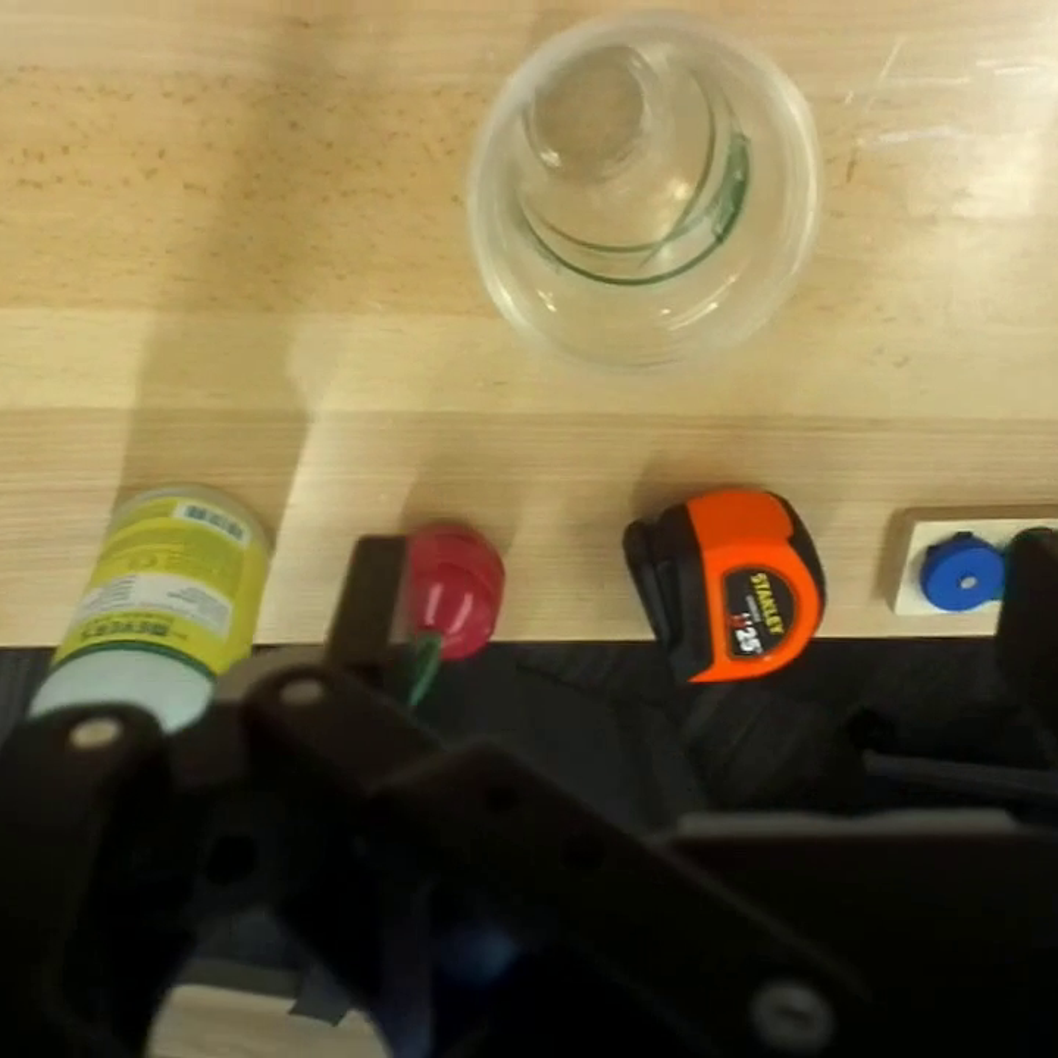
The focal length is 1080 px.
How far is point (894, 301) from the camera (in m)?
0.438
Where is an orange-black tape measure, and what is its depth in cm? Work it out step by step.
Position in the image: (748, 587)
Opposite edges: (695, 495), (767, 675)
Apparent size = sqrt((767 - 695)^2 + (675 - 495)^2) = 194 px
Physical size ≈ 8.5 cm
Distance = focal length * physical size / apparent size = 1080 * 8.5 / 194 = 47.3 cm
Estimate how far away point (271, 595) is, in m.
0.494
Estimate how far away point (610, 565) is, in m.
0.501
